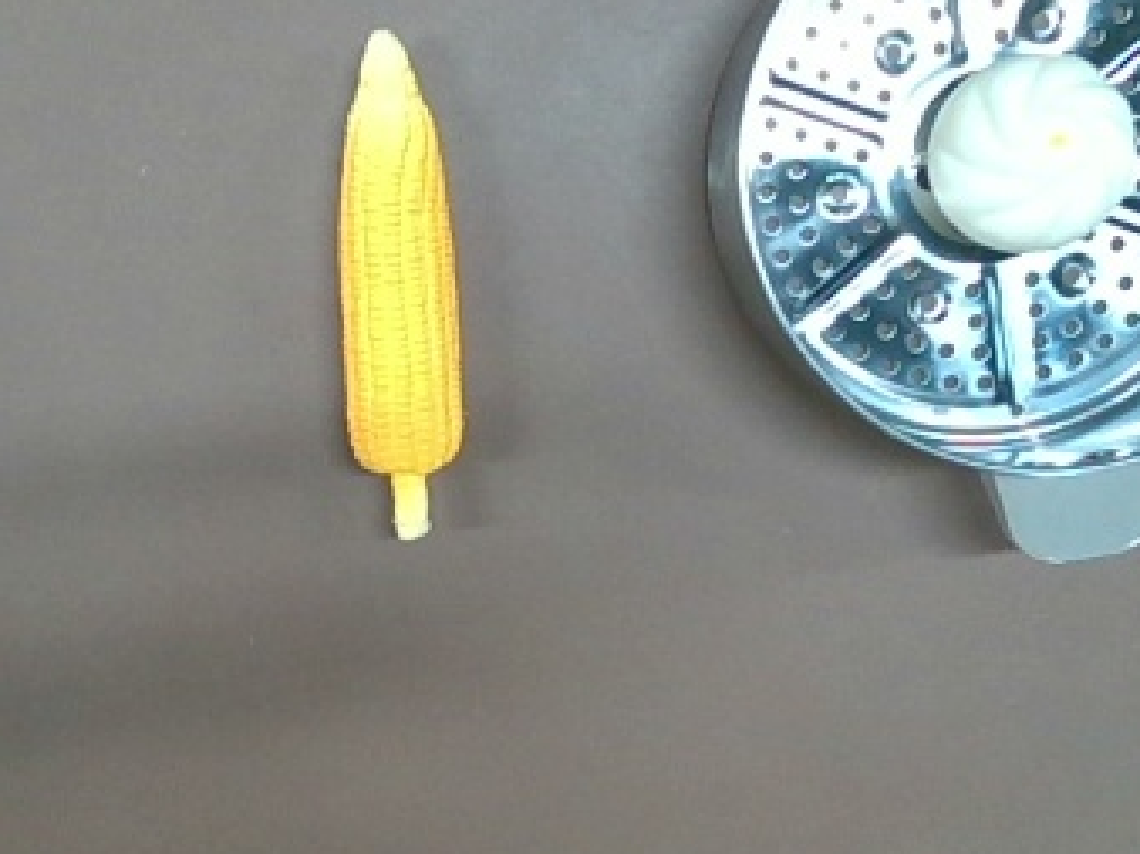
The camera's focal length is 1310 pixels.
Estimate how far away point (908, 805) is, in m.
0.594
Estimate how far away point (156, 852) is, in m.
0.619
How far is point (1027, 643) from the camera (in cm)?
57.6
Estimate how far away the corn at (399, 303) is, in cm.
54.3
